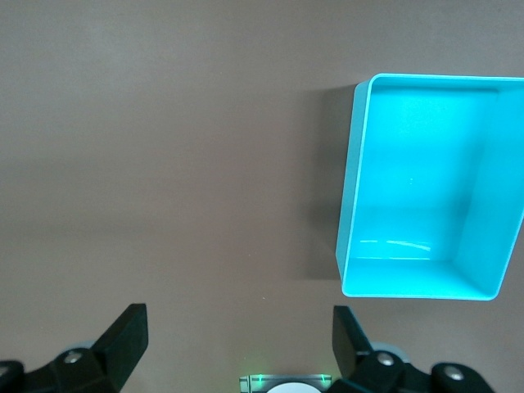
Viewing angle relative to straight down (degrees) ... 19
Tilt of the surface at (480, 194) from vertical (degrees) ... 3
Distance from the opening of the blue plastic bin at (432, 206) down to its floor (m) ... 0.100
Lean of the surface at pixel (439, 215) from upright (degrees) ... 89
